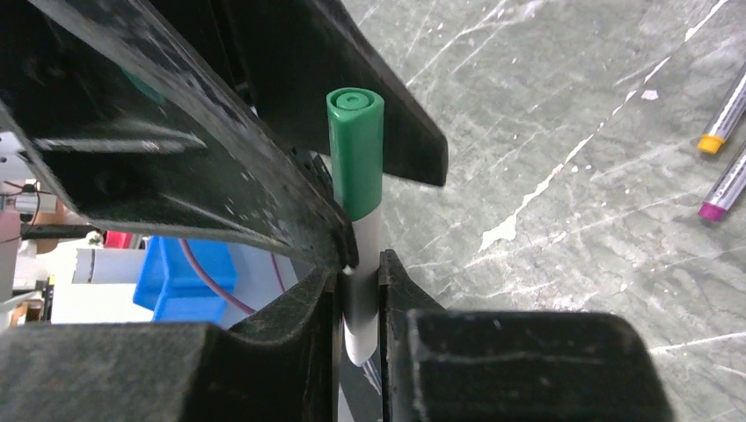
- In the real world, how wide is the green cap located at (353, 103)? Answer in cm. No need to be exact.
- 1 centimeter
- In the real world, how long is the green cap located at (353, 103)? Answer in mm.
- 31 millimeters
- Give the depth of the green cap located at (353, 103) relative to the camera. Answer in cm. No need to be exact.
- 8 centimeters
